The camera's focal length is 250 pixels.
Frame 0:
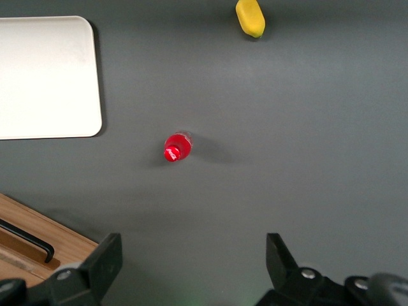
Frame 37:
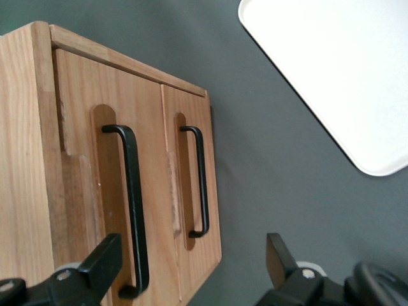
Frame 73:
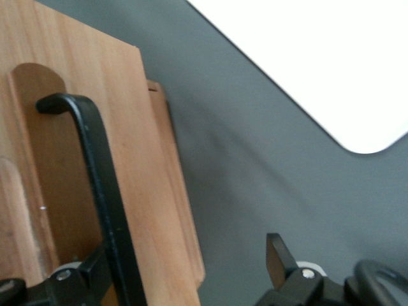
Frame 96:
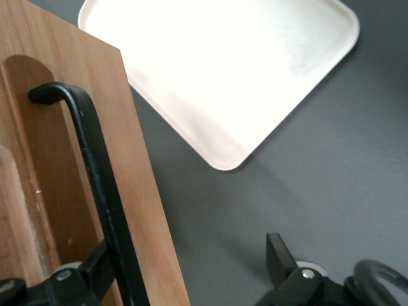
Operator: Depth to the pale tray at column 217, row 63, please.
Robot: 368 mm.
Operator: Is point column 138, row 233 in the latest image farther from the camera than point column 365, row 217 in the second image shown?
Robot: No.
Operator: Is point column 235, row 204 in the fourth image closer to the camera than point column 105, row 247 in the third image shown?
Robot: No.
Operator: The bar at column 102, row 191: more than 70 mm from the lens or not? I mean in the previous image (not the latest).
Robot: Yes.
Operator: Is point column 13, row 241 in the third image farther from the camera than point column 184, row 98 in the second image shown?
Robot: No.
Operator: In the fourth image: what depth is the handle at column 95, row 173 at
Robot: 119 mm.
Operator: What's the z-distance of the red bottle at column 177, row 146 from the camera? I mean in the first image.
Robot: 430 mm.
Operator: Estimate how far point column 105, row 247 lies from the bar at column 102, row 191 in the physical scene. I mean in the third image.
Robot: 25 mm.
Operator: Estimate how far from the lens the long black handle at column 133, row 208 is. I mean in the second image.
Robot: 232 mm.
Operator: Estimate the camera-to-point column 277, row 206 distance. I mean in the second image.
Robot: 448 mm.
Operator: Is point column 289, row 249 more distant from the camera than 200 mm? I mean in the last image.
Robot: Yes.
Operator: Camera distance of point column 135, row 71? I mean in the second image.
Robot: 290 mm.
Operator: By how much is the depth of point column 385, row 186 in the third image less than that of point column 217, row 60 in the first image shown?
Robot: 270 mm.
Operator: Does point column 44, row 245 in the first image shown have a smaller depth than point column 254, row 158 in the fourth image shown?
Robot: No.
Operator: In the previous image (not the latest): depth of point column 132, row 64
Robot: 220 mm.
